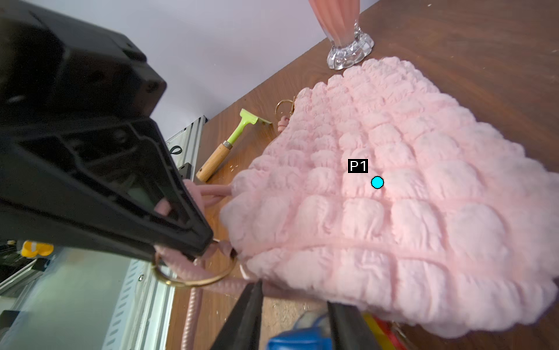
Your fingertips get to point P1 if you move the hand 4.6 centimeters right, 3.9 centimeters up and 2.8 centimeters forward.
